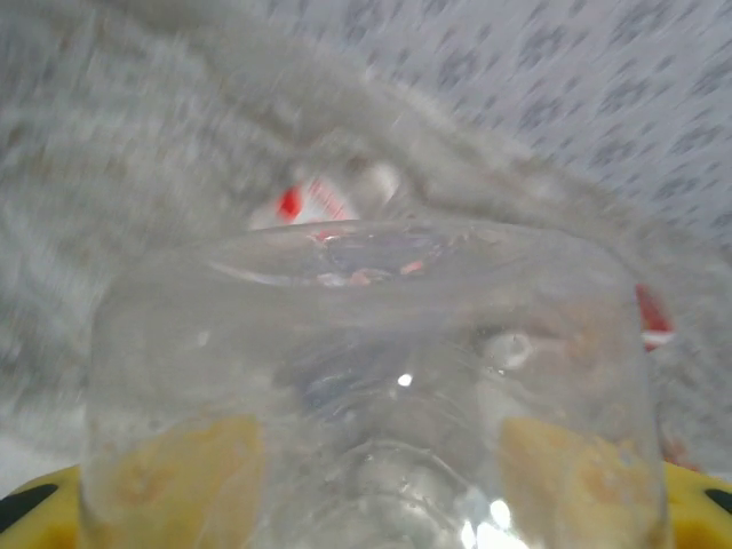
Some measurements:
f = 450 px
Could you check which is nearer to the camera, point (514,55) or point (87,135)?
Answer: Between point (514,55) and point (87,135), the one closer to the camera is point (87,135).
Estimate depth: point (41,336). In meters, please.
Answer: The distance between the lens and point (41,336) is 0.269 m.
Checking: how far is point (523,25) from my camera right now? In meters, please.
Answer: The z-distance from the camera to point (523,25) is 0.437 m.
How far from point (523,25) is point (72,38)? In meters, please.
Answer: The estimated distance from point (523,25) to point (72,38) is 0.400 m.
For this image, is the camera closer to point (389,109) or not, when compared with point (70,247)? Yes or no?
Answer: no
